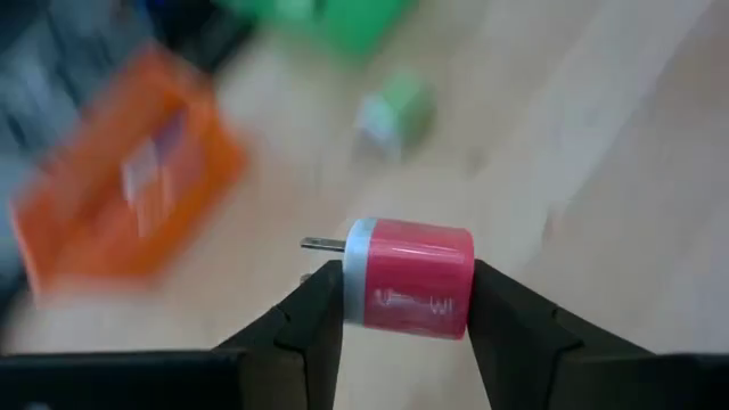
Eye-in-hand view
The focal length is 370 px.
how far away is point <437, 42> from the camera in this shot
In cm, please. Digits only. 24.4
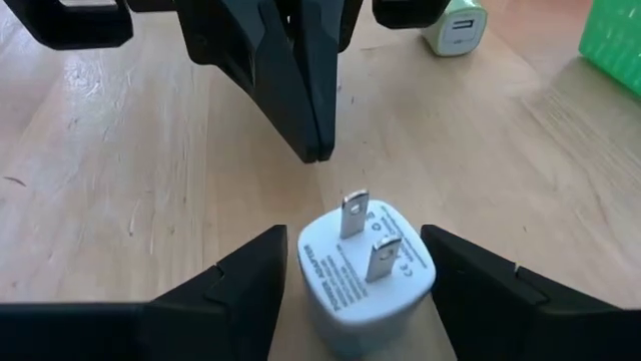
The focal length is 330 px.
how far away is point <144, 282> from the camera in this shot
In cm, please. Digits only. 11.2
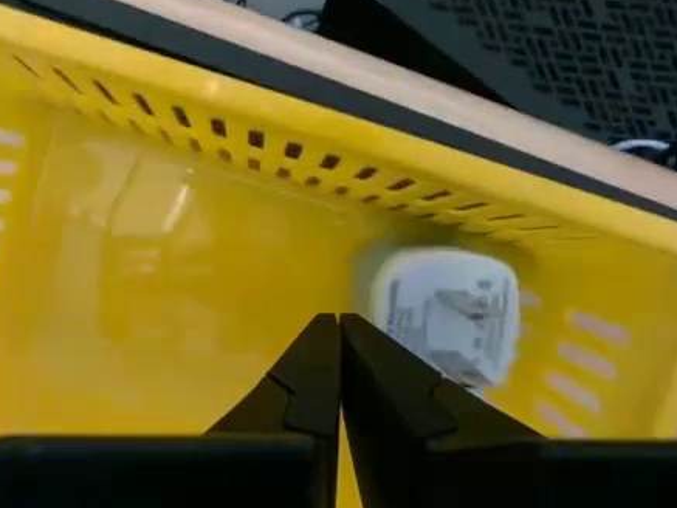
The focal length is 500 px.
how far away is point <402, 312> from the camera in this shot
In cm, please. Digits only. 12.0
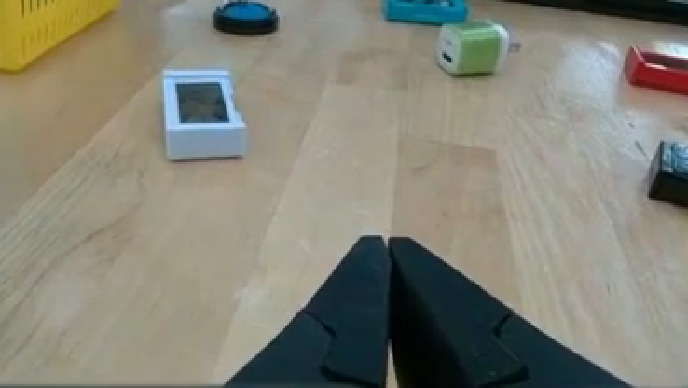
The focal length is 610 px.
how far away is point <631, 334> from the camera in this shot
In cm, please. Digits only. 20.9
